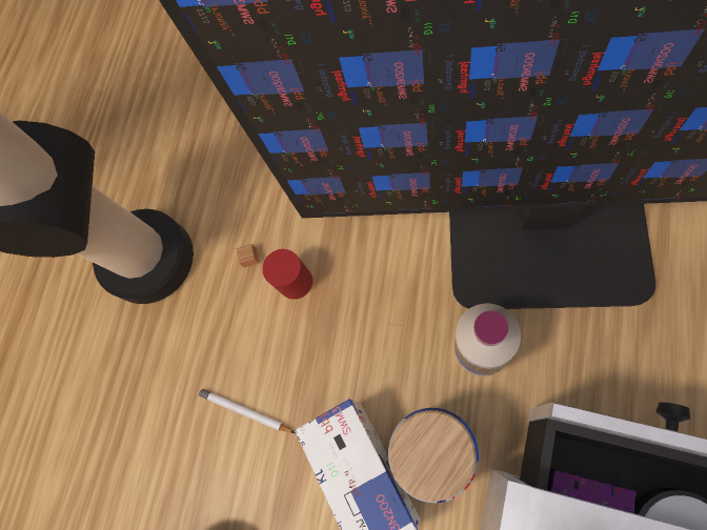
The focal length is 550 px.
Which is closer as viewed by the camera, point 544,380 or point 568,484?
point 568,484

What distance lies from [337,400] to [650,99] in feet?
1.377

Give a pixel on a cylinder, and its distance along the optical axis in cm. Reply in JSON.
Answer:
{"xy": [287, 273], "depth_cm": 59.5}

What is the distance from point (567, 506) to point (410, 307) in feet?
0.916

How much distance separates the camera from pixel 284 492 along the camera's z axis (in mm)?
584

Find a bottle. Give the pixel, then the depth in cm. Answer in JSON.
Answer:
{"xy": [486, 339], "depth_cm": 47.6}

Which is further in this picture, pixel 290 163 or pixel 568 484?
pixel 568 484

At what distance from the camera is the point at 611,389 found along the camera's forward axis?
1.840ft

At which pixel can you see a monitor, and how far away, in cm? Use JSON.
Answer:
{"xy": [536, 120], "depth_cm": 38.5}

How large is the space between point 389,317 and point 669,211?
1.122 ft

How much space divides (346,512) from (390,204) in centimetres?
29.0

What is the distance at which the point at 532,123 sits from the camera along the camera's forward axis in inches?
15.30

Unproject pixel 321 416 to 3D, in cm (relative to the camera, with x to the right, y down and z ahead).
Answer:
(-3.0, 14.6, 52.8)

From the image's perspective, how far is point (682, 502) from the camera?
1.551 ft

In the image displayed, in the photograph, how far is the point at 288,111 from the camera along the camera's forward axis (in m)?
0.384

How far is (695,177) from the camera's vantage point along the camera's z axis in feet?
1.514

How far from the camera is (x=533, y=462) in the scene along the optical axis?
1.552 ft

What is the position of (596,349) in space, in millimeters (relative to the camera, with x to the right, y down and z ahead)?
(261, 91, 575)

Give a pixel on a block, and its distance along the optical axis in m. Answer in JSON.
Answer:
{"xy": [247, 256], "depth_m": 0.652}

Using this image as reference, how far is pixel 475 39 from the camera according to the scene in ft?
1.011

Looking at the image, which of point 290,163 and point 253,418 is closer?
point 290,163
